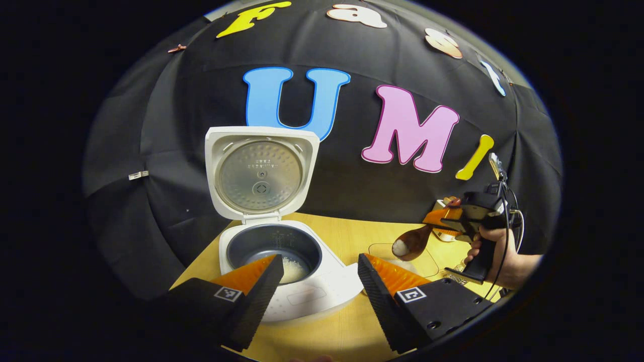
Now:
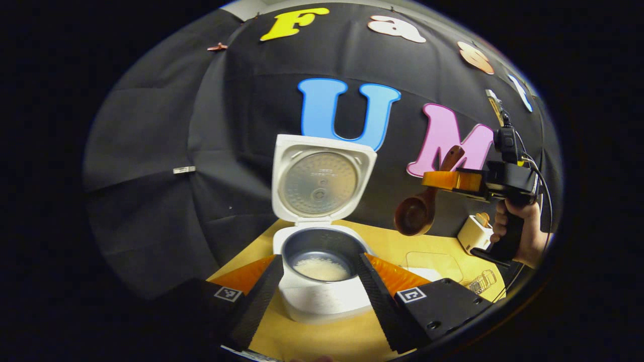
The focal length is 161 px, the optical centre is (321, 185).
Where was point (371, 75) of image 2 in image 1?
[320, 60]
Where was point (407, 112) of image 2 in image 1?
[359, 96]
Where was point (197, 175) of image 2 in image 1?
[151, 179]
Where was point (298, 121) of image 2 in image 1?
[243, 113]
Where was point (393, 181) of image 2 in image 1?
[349, 169]
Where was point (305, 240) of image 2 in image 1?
[256, 239]
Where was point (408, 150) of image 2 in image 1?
[361, 135]
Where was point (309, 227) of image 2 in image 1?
[257, 224]
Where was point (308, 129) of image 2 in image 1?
[252, 120]
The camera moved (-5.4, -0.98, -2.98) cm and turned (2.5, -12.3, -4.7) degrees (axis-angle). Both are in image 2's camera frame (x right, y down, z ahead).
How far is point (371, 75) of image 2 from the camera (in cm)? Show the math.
Match in image 1: (320, 60)
Lens distortion: too large to triangulate
Depth by eye ≈ 38.1 cm
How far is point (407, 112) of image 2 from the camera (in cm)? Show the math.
Match in image 1: (359, 96)
Lens distortion: too large to triangulate
Depth by eye ≈ 41.3 cm
